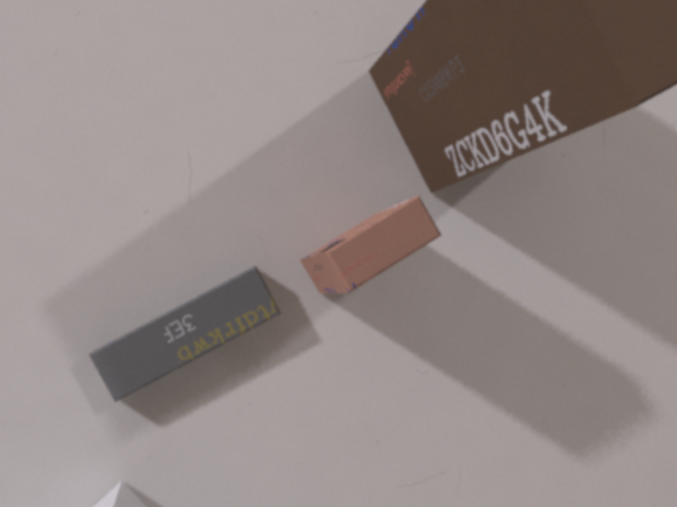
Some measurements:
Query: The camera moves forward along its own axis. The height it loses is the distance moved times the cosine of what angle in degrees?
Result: 12°
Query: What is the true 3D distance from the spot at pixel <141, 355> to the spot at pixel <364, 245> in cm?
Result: 8 cm
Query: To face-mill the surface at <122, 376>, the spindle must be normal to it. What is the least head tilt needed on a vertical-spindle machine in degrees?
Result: 0°
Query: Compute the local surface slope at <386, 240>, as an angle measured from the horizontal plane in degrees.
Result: 0°
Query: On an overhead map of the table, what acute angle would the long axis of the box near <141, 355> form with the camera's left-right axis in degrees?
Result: 28°
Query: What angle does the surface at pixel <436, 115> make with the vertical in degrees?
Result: 0°
